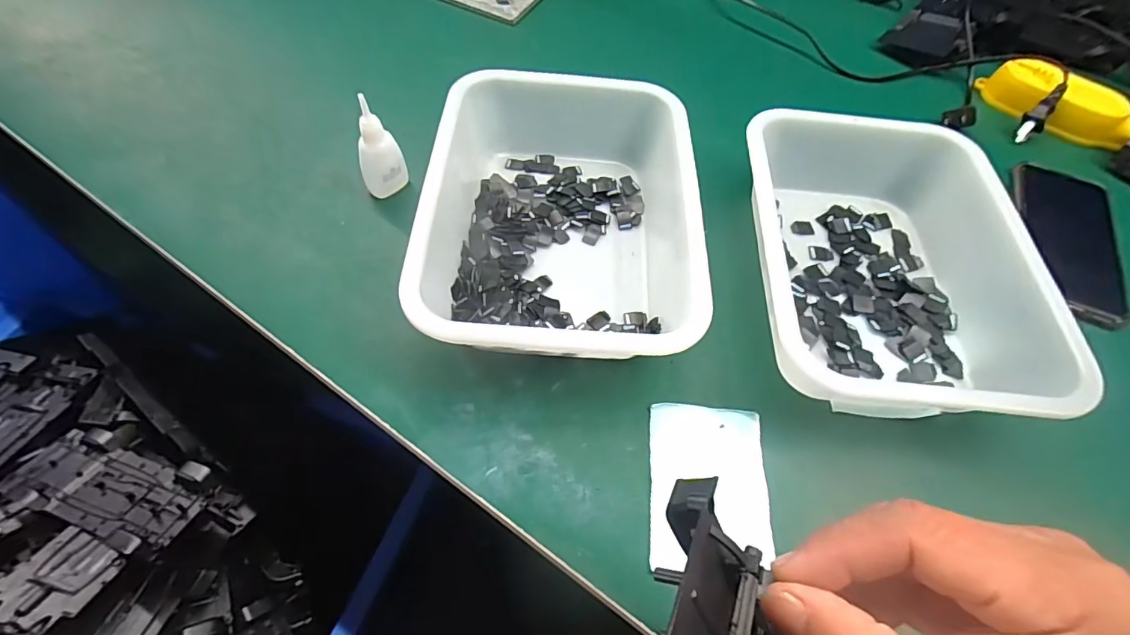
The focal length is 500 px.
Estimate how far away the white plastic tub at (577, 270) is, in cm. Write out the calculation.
Opposite edges: (397, 284), (712, 286)
Actual size ≈ 23.2 cm
Apparent size = √((712 − 397)² + (286 − 284)²) = 315 px
Distance = focal length × actual size / apparent size = 500 × 23.2 / 315 = 36.8 cm
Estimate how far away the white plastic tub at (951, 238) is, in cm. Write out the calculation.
Opposite edges: (774, 356), (1097, 358)
Actual size ≈ 23.3 cm
Apparent size = √((1097 − 774)² + (358 − 356)²) = 323 px
Distance = focal length × actual size / apparent size = 500 × 23.3 / 323 = 36.1 cm
